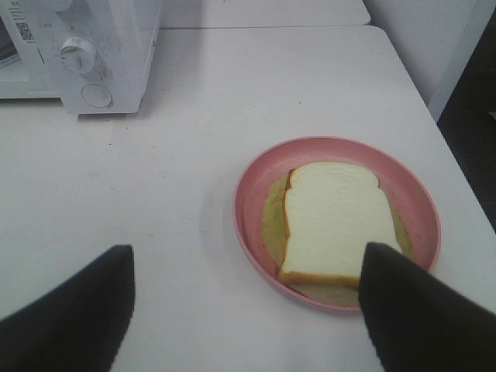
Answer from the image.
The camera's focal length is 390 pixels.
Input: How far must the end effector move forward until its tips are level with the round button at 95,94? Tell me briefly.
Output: Roughly 395 mm.
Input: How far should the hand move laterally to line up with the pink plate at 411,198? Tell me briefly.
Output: My estimate is 182 mm to the right.
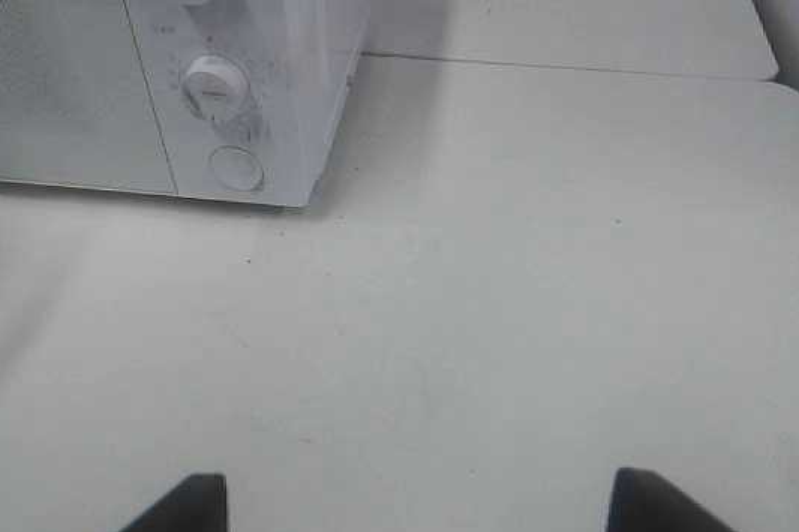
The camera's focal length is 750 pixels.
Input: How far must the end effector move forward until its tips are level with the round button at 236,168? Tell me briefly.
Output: Roughly 415 mm.
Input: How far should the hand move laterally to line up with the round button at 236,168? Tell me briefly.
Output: My estimate is 114 mm to the left.
